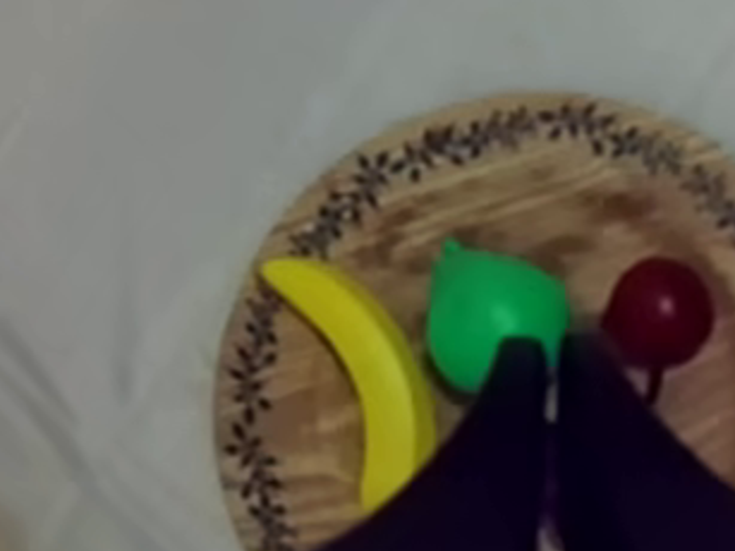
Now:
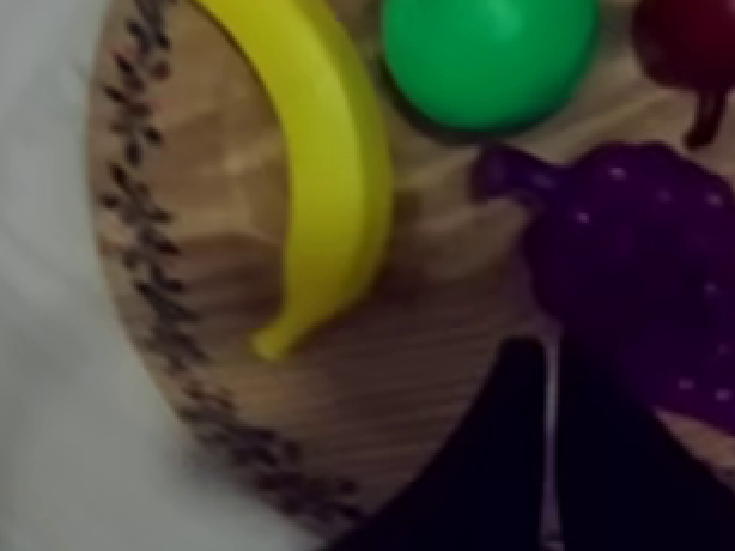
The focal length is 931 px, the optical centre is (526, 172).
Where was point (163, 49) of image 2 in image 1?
[272, 343]
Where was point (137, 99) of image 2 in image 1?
[253, 378]
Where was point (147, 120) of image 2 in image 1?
[259, 393]
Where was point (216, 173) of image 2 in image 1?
[311, 432]
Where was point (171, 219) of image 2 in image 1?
[277, 463]
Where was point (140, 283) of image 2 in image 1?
[252, 508]
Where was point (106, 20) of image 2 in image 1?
[229, 321]
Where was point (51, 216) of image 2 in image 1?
[182, 459]
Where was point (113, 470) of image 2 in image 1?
out of view
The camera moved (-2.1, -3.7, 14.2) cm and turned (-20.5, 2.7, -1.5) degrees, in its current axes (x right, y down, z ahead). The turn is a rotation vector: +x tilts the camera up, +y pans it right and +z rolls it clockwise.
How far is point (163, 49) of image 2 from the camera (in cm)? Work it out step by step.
Match in image 1: (272, 343)
Lens distortion: too large to triangulate
Depth by eye ~ 32.3 cm
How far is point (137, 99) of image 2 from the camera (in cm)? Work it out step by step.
Match in image 1: (253, 378)
Lens distortion: too large to triangulate
Depth by eye ~ 32.3 cm
